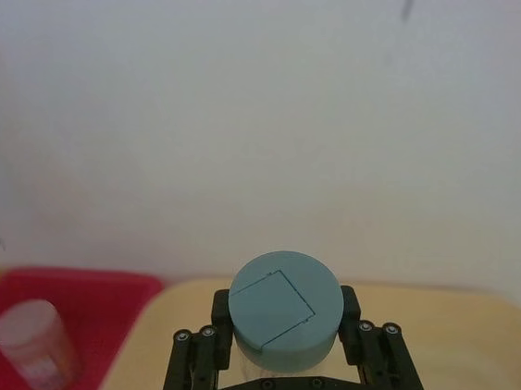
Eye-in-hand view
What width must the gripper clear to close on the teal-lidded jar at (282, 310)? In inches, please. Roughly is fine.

2 in

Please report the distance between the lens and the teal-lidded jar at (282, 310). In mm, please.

157 mm

